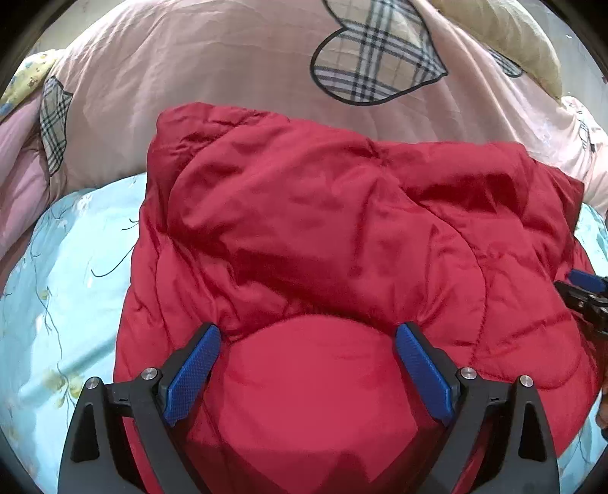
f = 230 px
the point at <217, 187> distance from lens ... 11.6 centimetres.
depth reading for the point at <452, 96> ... 23.4 centimetres.
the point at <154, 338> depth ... 10.1 centimetres.
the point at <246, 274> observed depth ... 12.0 centimetres.
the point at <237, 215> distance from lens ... 11.3 centimetres.
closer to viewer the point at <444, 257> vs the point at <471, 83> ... The point at <444, 257>.
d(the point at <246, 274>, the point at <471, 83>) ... 38.8 centimetres.
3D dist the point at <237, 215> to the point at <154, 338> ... 7.9 centimetres.
